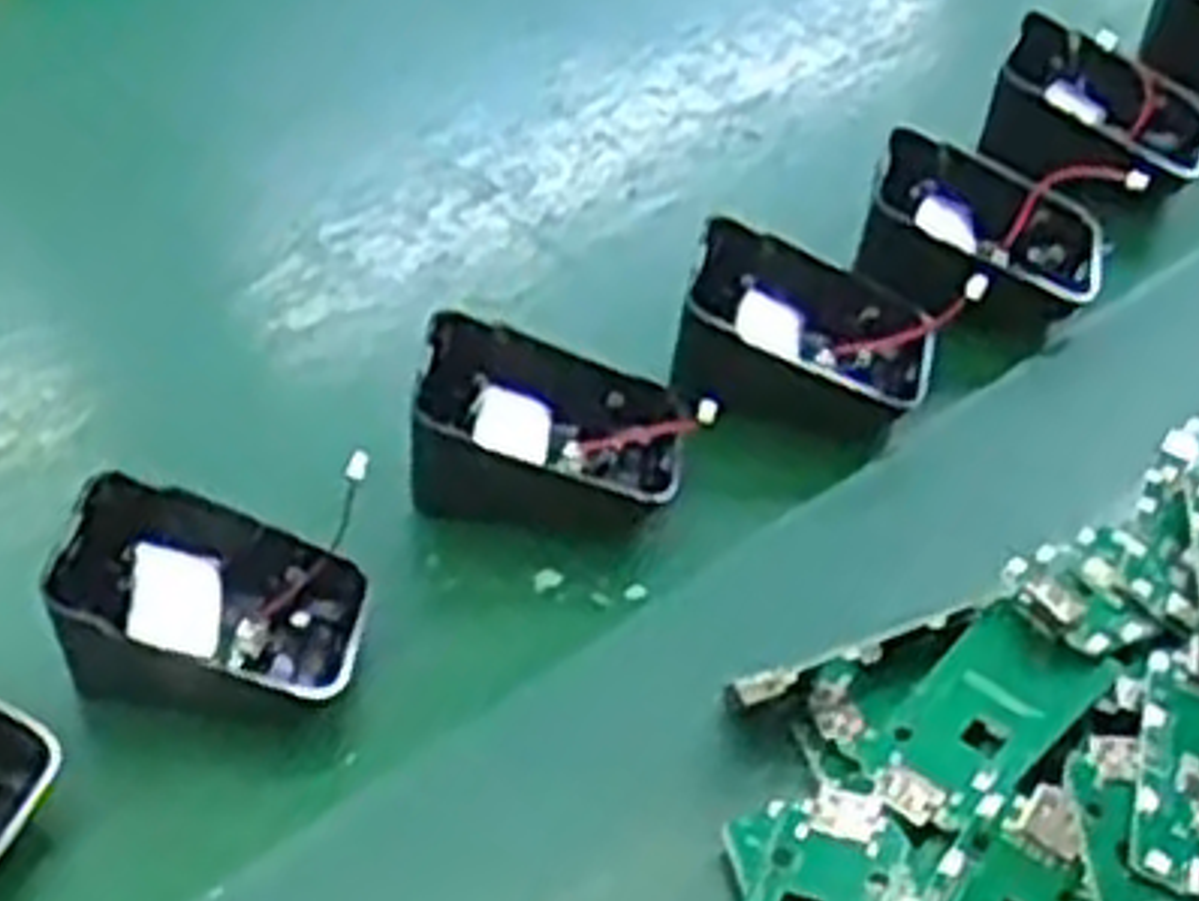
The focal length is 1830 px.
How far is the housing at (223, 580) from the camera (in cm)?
41.8
